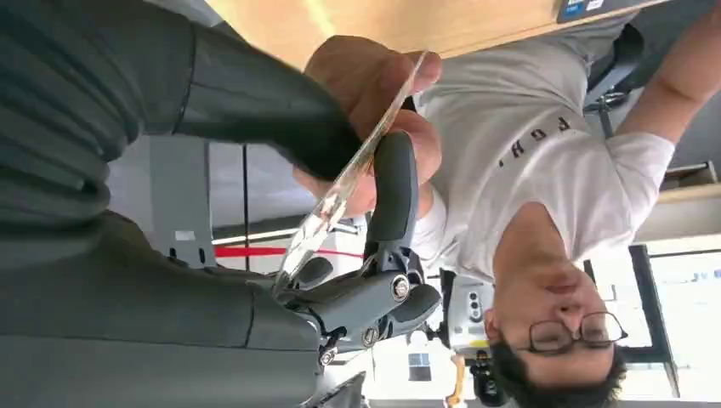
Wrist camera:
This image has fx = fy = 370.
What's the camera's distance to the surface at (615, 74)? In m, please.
0.812
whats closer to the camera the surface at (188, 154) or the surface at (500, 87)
surface at (500, 87)
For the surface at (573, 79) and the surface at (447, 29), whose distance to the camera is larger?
surface at (573, 79)
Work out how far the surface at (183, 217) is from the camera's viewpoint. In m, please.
1.165
